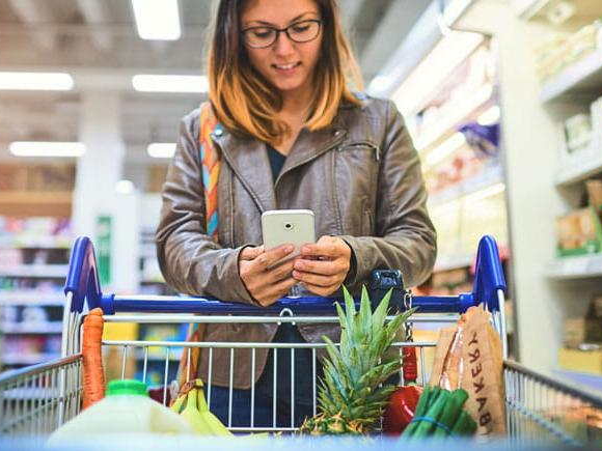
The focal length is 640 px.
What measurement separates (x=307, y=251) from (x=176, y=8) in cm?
521

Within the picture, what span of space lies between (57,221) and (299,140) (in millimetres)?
8169

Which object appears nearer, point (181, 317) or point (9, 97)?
point (181, 317)

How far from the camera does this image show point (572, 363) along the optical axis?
2.56 meters

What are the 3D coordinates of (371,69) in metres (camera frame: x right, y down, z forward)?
(0.89, -1.99, 8.19)

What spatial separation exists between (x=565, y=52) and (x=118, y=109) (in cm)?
760

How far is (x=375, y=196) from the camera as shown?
139 centimetres

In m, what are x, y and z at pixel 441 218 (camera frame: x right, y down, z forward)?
(0.87, -0.05, 4.00)

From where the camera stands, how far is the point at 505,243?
3.14 m

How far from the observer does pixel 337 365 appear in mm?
869

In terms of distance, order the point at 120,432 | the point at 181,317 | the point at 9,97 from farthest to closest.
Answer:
the point at 9,97 → the point at 181,317 → the point at 120,432

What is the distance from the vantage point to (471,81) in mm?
3480

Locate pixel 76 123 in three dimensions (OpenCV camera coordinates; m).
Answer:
(-4.27, -1.93, 11.91)

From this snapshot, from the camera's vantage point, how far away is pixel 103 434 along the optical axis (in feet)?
2.00

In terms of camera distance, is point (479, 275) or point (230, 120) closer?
point (479, 275)

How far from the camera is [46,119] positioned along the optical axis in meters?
11.7

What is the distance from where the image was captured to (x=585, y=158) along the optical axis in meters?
2.56

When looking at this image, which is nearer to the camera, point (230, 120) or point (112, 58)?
point (230, 120)

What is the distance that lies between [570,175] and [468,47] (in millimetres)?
1176

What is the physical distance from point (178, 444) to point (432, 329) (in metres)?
3.45

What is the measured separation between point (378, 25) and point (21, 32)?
4.42m

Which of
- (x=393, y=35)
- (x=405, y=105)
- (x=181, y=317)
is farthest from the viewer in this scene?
(x=393, y=35)

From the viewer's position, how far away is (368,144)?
54.3 inches
